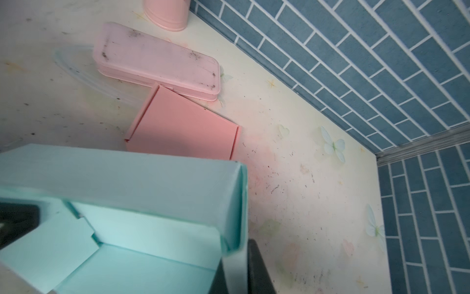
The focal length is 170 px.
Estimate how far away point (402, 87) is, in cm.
43.4
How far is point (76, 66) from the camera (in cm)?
26.0
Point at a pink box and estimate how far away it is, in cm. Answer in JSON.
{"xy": [173, 127], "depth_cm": 25.2}
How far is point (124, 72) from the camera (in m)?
0.268
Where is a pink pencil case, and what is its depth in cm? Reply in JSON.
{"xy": [134, 57], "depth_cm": 27.4}
